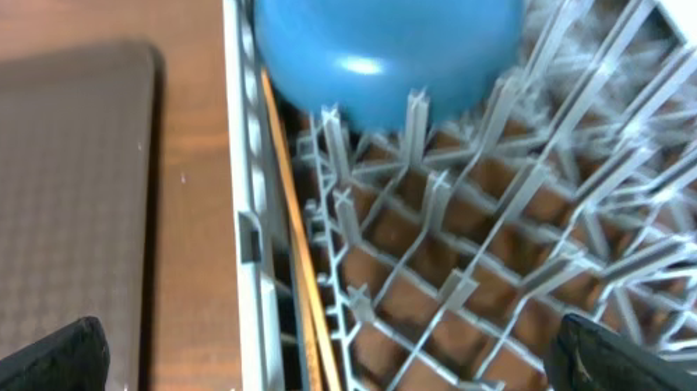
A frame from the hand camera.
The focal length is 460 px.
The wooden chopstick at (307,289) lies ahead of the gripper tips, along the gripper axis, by 17.2 centimeters.
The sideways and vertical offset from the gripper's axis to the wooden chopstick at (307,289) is 1.0 centimeters to the left and 11.1 centimeters down.
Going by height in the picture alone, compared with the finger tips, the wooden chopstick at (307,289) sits higher.
